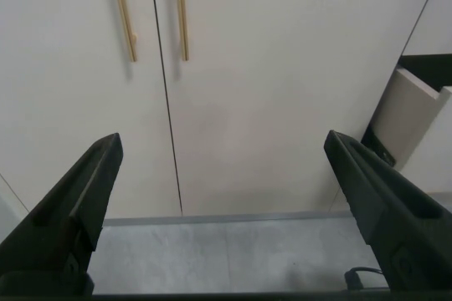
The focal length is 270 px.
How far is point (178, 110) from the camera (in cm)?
48.3
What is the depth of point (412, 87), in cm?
44.8
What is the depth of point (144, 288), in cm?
67.3
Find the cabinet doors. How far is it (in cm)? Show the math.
Pixel: (274, 99)
Endpoints: (172, 107), (375, 107)
Apparent size = 375 − 172 = 203 px
True size ≈ 37.1 cm
Distance = focal length × true size ÷ apparent size = 270 × 37.1 ÷ 203 = 49.3 cm
